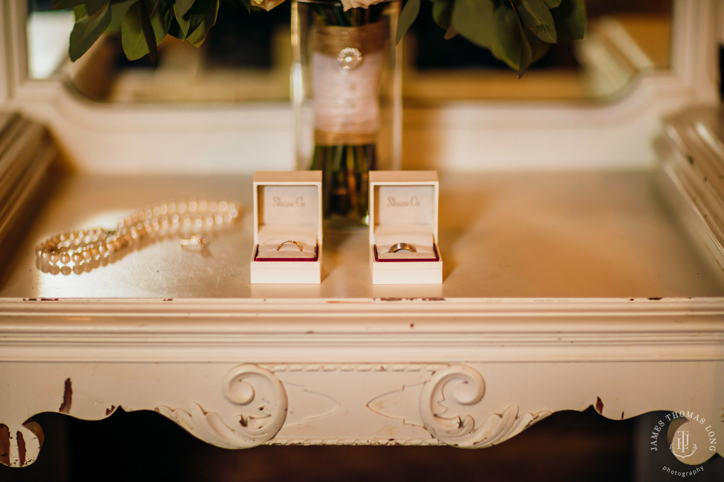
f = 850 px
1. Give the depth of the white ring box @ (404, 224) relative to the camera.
~661 millimeters
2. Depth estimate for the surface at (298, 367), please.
~597 millimeters
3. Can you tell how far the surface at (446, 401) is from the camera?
~607 millimeters
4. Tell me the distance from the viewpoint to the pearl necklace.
~703 millimeters
